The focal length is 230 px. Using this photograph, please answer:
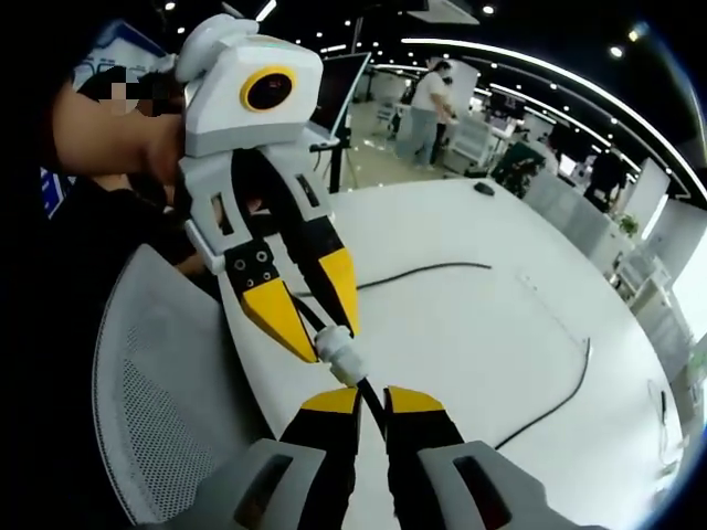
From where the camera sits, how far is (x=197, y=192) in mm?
94

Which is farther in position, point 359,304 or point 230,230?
point 359,304

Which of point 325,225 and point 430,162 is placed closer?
point 325,225

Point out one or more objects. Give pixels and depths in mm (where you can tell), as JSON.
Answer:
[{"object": "gland", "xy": [335, 350], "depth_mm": 116}, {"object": "cable", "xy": [371, 406]}, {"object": "mesh chair", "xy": [155, 409]}]

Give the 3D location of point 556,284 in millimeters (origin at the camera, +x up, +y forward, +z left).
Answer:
(-27, 499, -545)

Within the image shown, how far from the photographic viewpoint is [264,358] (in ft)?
0.922

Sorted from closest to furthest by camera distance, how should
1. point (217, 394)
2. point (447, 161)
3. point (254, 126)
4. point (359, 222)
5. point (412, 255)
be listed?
point (254, 126), point (217, 394), point (412, 255), point (359, 222), point (447, 161)

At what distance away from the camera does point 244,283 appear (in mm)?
106

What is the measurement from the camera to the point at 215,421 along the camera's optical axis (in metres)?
0.189

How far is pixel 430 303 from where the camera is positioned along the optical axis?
0.391m

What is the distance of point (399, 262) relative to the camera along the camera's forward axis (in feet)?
1.481

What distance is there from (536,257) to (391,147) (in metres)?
3.745

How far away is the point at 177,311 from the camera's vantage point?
22.6cm

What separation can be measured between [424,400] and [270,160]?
0.503ft

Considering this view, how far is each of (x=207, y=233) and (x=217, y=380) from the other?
237 mm

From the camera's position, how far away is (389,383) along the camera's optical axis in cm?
28.5

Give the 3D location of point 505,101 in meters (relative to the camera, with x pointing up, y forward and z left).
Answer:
(2.580, 2.262, -2.096)

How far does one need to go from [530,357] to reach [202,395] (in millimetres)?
514
